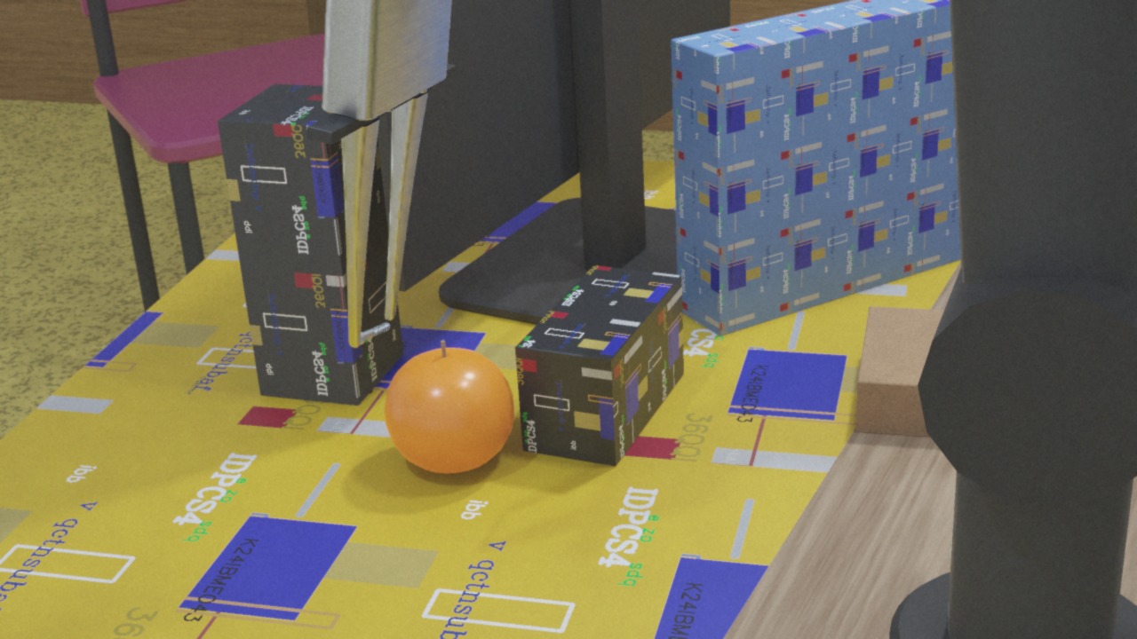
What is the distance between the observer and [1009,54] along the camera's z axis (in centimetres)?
57.5

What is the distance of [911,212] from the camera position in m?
1.145

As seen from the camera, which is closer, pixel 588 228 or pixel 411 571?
pixel 411 571

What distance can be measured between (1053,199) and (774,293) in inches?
20.29

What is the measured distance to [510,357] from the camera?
1.082 m

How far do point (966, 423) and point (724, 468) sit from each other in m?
0.318

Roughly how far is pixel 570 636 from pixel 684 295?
38.2 cm

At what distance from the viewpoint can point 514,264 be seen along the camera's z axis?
3.948 ft

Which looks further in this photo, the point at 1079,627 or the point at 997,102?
the point at 1079,627

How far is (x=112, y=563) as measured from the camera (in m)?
0.876

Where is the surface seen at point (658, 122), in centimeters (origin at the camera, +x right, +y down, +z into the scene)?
(19.7, -43.0, 342.4)

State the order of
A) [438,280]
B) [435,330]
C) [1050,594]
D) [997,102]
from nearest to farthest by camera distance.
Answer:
[997,102] < [1050,594] < [435,330] < [438,280]

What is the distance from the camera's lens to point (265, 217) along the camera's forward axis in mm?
987

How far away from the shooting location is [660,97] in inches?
49.49

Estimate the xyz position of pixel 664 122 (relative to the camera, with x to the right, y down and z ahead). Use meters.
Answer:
(0.210, -0.430, 3.420)

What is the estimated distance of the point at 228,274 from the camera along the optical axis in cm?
124.0

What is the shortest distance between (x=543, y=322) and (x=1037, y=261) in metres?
0.408

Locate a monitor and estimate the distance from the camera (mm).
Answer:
(534,136), 1089 mm
